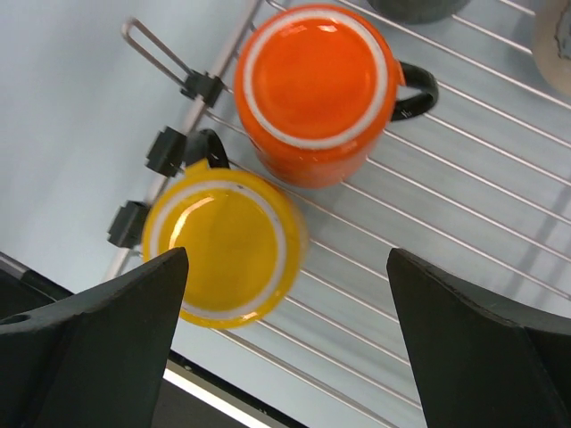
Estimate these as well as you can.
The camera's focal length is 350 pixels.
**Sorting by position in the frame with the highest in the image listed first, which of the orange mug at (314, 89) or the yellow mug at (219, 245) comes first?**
The orange mug

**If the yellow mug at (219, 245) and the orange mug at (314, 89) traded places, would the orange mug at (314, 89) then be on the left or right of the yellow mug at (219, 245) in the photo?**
Left

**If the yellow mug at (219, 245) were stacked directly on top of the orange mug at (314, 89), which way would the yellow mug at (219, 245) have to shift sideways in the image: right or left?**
Right

